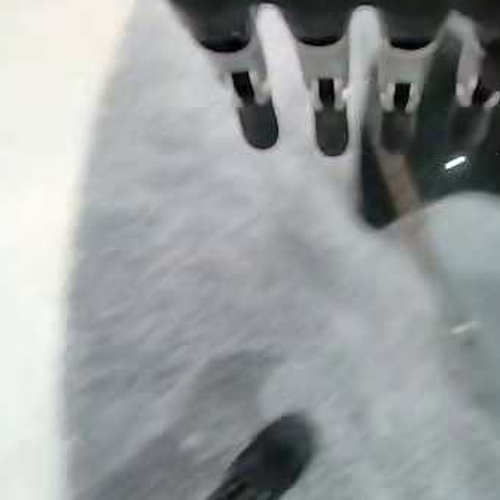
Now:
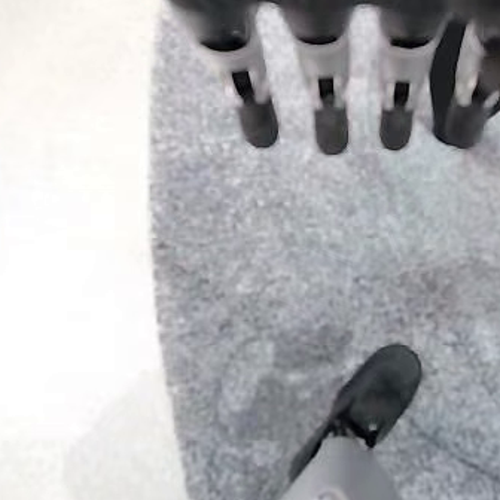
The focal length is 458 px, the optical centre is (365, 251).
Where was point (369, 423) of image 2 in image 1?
[257, 496]
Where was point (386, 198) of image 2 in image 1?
[307, 273]
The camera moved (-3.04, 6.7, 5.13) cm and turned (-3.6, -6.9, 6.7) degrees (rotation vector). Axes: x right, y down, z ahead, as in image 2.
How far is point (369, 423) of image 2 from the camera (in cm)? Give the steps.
Match in image 1: (257, 496)
Lens distortion: small
Without the rotation = (257, 496) rotated by (3.6, 6.9, -6.7) degrees = (342, 464)
Shift in y = 464 - 423 = 41 px
Pixels from centre = 464 - 251 = 213 px
Depth = (focal length × move down - pixels from centre × move ahead) / shift = (458 × 6.7 - 213 × 5.13) / 41 = (3068.6 - 1092.69) / 41 = 1975.91 / 41 = 48.2 cm
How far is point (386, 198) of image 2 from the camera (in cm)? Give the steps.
Match in image 1: (307, 273)
Lens distortion: small
Without the rotation = (307, 273) rotated by (3.6, 6.9, -6.7) degrees = (364, 248)
Shift in y = 248 - 198 = 50 px
Pixels from centre = 248 - 251 = -3 px
Depth = (focal length × move down - pixels from centre × move ahead) / shift = (458 × 6.7 - (-3) × 5.13) / 50 = (3068.6 - (-15.39)) / 50 = 3083.99 / 50 = 61.7 cm
